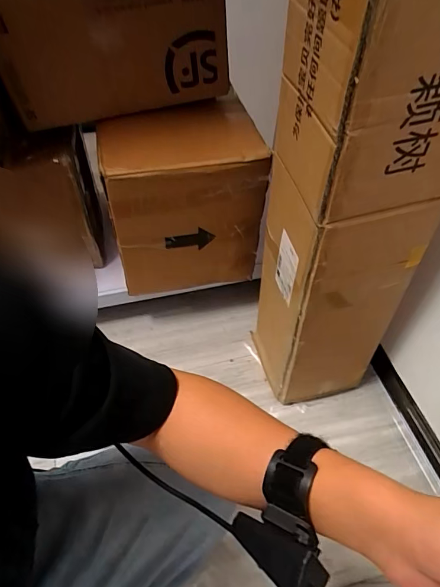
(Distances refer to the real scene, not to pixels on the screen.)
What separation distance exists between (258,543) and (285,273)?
46.2 centimetres

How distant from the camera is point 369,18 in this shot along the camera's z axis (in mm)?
318

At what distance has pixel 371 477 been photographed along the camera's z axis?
250mm

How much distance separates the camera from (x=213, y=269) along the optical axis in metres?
0.888

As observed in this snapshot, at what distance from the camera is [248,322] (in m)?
1.051

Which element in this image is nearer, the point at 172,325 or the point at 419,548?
the point at 419,548

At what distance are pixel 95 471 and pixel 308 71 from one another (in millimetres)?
576

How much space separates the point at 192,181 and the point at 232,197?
0.094 m

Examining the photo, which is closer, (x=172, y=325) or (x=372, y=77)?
(x=372, y=77)

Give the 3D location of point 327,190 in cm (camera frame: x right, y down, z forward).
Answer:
(12.7, -12.2, 45.3)

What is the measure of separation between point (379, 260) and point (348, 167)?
0.195 meters

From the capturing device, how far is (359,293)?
623 millimetres

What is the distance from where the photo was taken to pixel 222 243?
83.5 centimetres

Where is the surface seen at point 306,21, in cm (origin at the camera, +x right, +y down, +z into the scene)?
(9.7, -30.5, 43.0)

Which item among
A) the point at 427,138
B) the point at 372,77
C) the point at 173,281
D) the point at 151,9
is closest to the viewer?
the point at 372,77

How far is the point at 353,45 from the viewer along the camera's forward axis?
34.7cm

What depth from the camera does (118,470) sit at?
53.0cm

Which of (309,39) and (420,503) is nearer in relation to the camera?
(420,503)

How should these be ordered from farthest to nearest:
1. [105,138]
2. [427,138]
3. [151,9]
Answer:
[105,138] > [151,9] > [427,138]

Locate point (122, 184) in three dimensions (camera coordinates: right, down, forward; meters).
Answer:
(-0.170, -0.190, 0.673)

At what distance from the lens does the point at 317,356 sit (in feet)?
2.486

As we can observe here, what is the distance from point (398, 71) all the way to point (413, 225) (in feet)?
0.769

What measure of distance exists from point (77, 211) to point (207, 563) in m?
0.741
